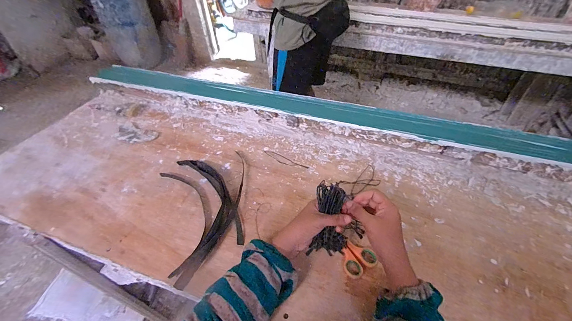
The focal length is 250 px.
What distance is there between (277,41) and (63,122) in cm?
84.9

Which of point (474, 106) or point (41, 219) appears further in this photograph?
point (474, 106)

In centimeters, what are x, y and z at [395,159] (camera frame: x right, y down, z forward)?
(28.1, -0.3, 62.7)

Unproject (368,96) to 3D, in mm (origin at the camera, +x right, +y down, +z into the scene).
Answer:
(784, -612, 2332)

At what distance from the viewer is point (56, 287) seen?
3.887 feet

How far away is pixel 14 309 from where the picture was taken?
112.8cm

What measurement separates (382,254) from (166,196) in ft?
1.50

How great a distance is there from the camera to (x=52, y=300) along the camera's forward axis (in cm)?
114.7

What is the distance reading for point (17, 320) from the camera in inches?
43.29

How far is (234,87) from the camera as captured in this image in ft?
2.65

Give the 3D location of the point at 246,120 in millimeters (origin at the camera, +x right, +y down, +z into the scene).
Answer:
(-119, -119, 738)

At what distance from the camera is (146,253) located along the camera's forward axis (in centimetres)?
46.7

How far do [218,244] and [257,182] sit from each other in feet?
0.55

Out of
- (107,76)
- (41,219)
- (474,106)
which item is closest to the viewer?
(41,219)

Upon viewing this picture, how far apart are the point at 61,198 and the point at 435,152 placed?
35.23 inches

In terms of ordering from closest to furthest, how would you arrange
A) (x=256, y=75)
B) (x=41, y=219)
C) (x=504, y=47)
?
(x=41, y=219) → (x=504, y=47) → (x=256, y=75)

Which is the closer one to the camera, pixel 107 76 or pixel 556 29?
pixel 107 76

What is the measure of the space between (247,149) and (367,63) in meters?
2.04

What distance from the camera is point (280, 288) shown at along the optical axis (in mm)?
393

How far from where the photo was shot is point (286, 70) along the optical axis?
114.8 cm

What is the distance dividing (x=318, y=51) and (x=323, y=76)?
0.20 metres

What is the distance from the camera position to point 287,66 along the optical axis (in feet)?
3.73

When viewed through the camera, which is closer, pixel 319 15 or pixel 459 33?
pixel 319 15
